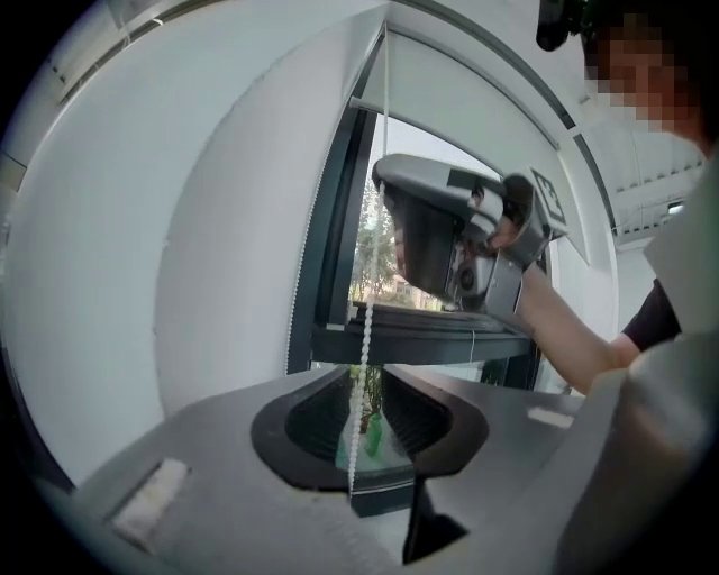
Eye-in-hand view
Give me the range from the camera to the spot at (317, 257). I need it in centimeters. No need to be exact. 25 centimeters
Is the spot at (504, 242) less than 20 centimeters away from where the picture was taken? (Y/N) Y
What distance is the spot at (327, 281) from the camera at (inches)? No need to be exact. 12 inches
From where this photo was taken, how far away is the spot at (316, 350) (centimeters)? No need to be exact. 29 centimeters
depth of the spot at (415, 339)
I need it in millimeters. 329 millimeters
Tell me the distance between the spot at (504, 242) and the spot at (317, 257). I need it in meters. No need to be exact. 0.23 meters
